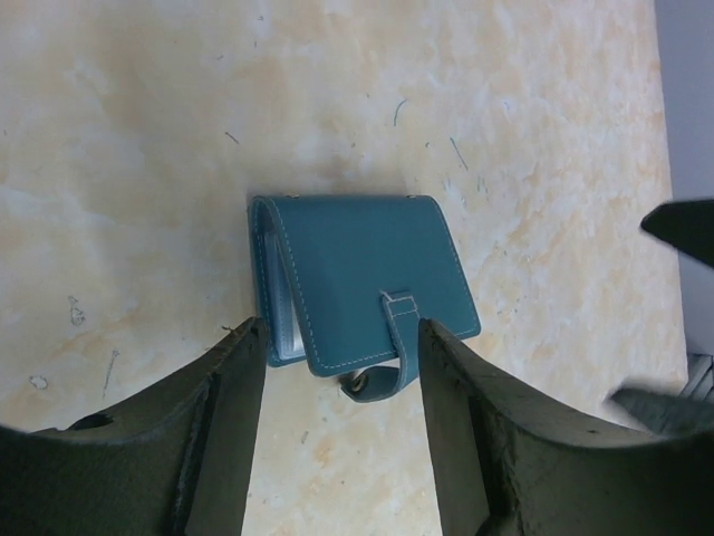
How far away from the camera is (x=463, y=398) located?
0.093 meters

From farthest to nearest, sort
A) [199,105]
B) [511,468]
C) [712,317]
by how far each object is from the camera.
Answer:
[712,317]
[199,105]
[511,468]

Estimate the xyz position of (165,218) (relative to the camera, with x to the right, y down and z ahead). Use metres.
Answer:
(-0.074, -0.019, 0.183)

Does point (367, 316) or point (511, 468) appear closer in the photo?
point (511, 468)

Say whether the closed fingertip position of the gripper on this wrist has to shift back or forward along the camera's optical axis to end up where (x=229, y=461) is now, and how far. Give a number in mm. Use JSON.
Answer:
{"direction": "back", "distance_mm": 51}

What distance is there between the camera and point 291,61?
0.220m

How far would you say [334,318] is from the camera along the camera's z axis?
0.621ft

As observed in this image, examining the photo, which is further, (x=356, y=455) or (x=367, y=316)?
(x=356, y=455)

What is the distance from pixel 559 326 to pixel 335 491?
23.5 centimetres

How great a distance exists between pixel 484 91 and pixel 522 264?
0.122 metres

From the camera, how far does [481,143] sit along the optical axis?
31.5 cm

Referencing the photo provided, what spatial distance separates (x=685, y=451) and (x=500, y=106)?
0.322 m

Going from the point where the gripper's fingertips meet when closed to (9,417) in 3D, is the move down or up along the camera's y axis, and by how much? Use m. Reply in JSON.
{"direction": "down", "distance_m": 0.029}

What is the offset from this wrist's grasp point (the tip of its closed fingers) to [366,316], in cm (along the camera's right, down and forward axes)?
(0.9, 0.1, 5.1)

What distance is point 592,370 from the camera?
425 millimetres

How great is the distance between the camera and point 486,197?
31.9 centimetres

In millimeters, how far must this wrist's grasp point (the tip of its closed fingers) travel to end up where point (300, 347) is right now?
62

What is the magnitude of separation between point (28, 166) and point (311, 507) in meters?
0.188

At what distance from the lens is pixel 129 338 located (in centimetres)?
17.5

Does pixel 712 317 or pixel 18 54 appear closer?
pixel 18 54

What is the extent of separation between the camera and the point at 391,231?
0.226 meters

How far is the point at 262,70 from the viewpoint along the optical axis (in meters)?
0.210

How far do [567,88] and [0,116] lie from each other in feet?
1.260

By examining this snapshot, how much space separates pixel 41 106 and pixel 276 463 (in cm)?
17.0

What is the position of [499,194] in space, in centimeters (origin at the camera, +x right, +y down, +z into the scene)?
(9.6, -5.0, 32.9)

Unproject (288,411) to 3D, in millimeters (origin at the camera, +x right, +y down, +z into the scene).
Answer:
(-32, 66, 221)

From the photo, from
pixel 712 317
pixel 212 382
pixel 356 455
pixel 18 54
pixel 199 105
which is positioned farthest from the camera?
pixel 712 317
